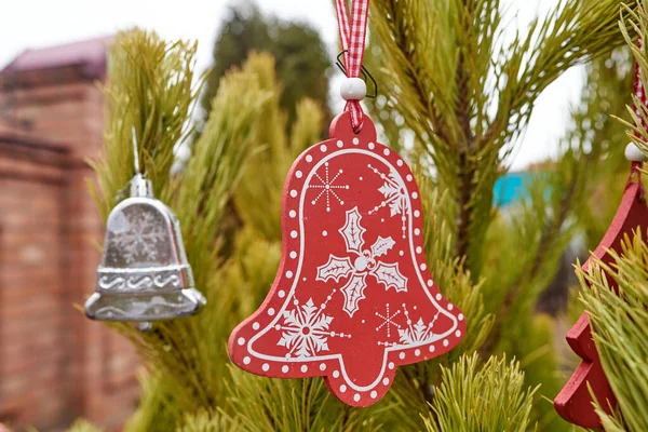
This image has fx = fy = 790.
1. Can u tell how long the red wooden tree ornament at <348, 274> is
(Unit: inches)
4.0
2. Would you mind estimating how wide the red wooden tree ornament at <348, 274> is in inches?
2.6
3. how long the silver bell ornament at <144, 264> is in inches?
2.6
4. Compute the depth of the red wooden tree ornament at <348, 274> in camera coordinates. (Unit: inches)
11.3
